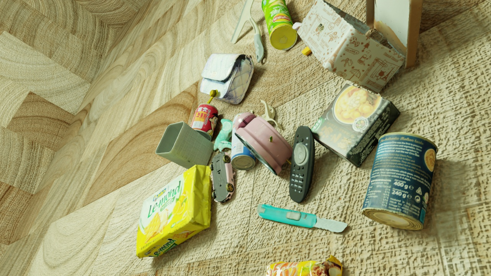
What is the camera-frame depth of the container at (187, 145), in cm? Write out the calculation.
Edge pixels: (162, 135), (210, 158)
Physical size parallel to the image plane ≈ 13.8 cm
Apparent size = √((210 − 162)² + (158 − 135)²) = 53 px
Focal length ≈ 350 px
Depth = focal length × physical size / apparent size = 350 × 13.8 / 53 = 91.1 cm
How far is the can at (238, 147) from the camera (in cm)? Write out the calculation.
Edge pixels: (234, 116), (249, 169)
Physical size parallel to the image plane ≈ 12.7 cm
Apparent size = √((249 − 234)² + (169 − 116)²) = 55 px
Depth = focal length × physical size / apparent size = 350 × 12.7 / 55 = 80.8 cm
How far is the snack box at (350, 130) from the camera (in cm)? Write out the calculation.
Edge pixels: (378, 94), (334, 153)
Physical size parallel to the image plane ≈ 12.7 cm
Apparent size = √((378 − 334)² + (153 − 94)²) = 74 px
Depth = focal length × physical size / apparent size = 350 × 12.7 / 74 = 60.1 cm
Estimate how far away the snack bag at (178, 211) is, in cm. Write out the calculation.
Edge pixels: (208, 166), (137, 256)
Physical size parallel to the image plane ≈ 27.3 cm
Apparent size = √((208 − 137)² + (256 − 166)²) = 115 px
Depth = focal length × physical size / apparent size = 350 × 27.3 / 115 = 83.1 cm
